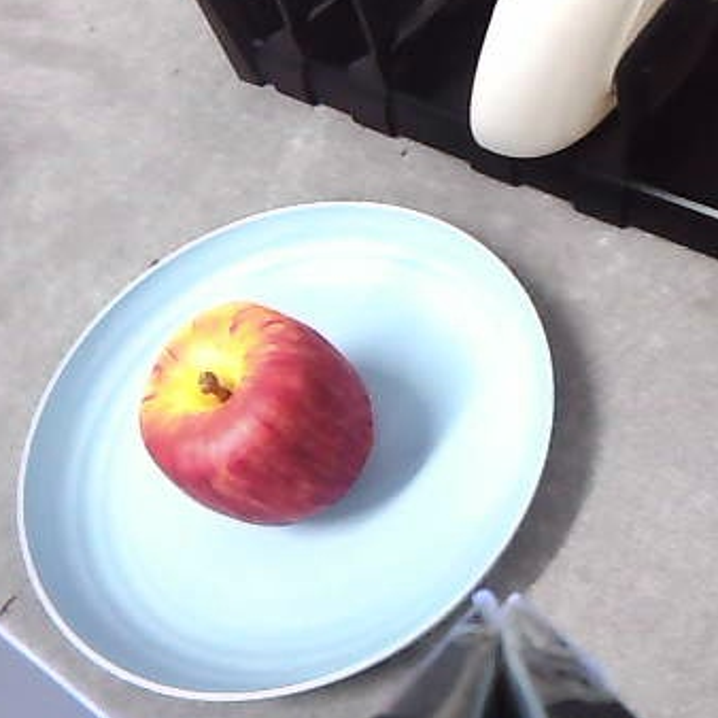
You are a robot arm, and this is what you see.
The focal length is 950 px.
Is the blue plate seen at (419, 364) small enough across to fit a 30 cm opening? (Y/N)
Y
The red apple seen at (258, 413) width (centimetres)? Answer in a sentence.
The estimated width of the red apple seen at (258, 413) is 7.6 cm.
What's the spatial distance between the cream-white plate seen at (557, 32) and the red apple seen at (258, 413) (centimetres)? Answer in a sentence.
The segment joining the cream-white plate seen at (557, 32) and the red apple seen at (258, 413) has a length of 14.2 cm.
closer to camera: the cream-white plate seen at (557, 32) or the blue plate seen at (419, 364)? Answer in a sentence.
Weighing the cream-white plate seen at (557, 32) against the blue plate seen at (419, 364) for camera distance, the nearer is the cream-white plate.
